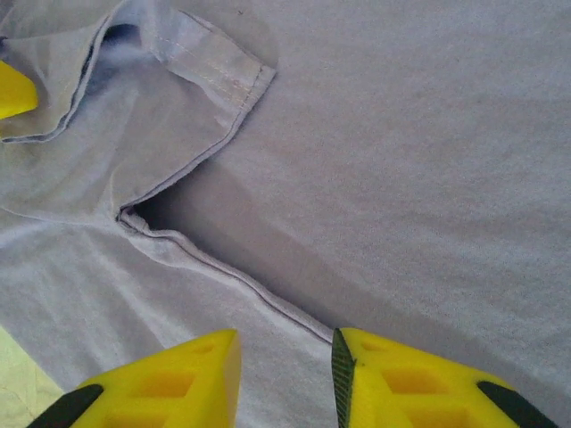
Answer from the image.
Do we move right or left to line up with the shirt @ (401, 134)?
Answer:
right
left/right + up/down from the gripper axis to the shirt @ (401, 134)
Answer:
right by 1.7 inches; up by 1.7 inches
